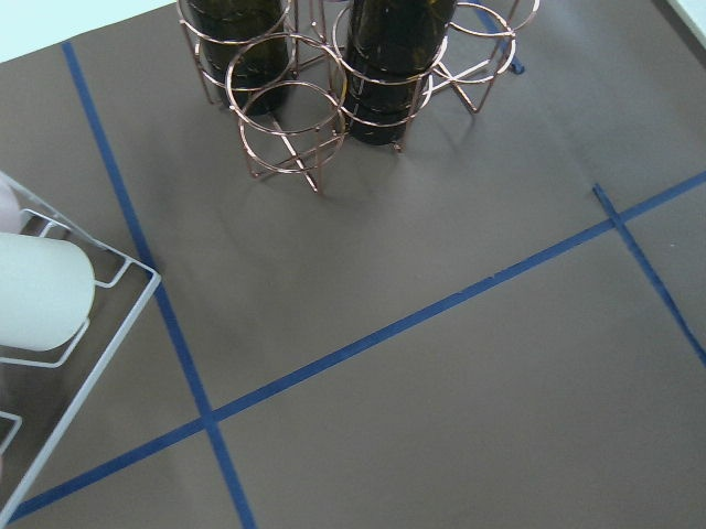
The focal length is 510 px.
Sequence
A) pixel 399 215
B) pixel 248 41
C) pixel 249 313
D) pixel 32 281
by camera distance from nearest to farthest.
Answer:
pixel 32 281 < pixel 248 41 < pixel 249 313 < pixel 399 215

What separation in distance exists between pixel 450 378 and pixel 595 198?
0.221 m

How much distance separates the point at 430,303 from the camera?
17.51 inches

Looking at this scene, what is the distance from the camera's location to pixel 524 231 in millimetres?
468

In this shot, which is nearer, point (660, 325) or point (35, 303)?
point (35, 303)

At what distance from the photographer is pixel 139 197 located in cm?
45.7

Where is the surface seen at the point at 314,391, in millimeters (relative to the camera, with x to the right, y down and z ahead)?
(-32, 102, 419)

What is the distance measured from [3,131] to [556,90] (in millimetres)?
527

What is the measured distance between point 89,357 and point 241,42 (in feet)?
0.912

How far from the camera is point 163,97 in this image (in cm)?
48.6

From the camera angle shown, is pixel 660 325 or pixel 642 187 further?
pixel 642 187

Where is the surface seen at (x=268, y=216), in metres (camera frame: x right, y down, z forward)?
(-0.076, -0.046, 0.459)

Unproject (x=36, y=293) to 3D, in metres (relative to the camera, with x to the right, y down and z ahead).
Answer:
(-0.188, 0.016, 0.305)

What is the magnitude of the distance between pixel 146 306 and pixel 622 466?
16.27 inches

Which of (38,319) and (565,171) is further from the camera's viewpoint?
(565,171)

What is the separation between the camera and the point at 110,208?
1.484 feet

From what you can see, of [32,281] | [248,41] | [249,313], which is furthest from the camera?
[249,313]

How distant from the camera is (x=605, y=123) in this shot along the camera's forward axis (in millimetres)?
504

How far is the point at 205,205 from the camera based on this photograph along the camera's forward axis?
1.504ft

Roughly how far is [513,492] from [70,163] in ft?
1.550

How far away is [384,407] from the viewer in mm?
418

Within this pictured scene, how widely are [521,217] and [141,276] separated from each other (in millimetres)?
340

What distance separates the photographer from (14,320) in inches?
11.75
